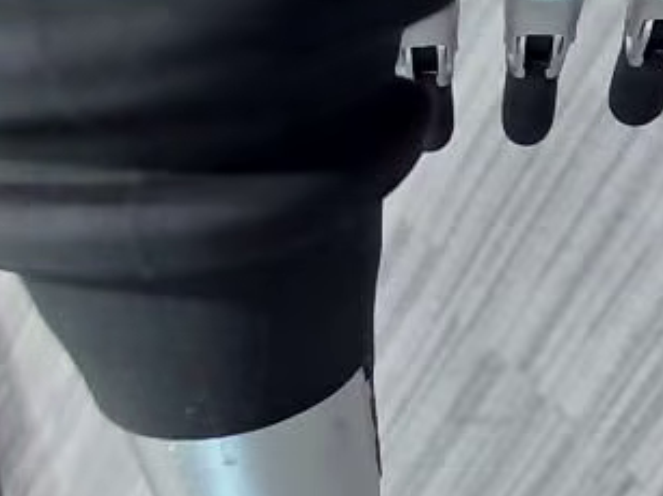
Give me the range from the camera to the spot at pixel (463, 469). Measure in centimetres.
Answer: 72.6cm.
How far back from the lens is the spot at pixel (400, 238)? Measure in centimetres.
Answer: 91.5cm.
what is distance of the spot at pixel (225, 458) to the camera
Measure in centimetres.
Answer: 7.4cm.
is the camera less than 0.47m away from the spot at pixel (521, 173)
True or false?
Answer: False.
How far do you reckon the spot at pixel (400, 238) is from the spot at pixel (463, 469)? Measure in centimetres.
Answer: 33.3cm.
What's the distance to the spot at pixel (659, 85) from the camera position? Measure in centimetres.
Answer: 17.6cm.
